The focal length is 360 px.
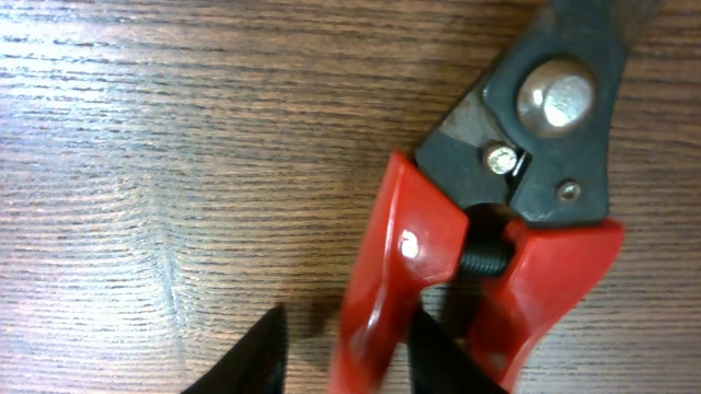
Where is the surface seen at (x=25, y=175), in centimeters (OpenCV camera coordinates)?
(-7.6, -0.5, 8.3)

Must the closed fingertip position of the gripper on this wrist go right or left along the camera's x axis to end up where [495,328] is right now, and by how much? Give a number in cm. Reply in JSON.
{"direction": "right", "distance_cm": 3.6}

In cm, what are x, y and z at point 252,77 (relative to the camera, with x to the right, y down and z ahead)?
(-2.0, -2.5, 7.5)

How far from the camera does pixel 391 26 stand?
0.07m

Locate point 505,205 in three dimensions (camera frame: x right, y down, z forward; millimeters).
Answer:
(32, 2, 72)

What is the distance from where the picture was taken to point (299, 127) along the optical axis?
0.260 feet

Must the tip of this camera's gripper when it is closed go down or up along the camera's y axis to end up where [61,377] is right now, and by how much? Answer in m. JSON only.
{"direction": "down", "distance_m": 0.019}

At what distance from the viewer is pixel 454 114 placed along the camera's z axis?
6.7 cm

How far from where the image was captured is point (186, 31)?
72 millimetres

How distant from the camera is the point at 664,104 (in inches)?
3.05

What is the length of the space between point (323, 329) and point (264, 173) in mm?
47

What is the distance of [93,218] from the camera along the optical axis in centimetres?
8.7

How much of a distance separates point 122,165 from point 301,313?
0.06m

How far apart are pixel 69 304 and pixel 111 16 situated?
0.07 m

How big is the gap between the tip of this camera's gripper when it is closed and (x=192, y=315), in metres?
0.04

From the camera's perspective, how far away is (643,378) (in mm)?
105

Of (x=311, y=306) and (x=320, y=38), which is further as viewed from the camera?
(x=311, y=306)

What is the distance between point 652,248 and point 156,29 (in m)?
0.13

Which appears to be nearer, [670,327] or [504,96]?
[504,96]

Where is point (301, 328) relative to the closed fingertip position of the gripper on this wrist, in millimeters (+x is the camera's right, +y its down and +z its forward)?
(-12, 2, 4)

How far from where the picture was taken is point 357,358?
7.9 centimetres

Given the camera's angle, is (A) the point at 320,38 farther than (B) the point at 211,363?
No

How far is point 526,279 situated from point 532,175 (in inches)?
0.89

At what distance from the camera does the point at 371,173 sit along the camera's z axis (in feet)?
0.27
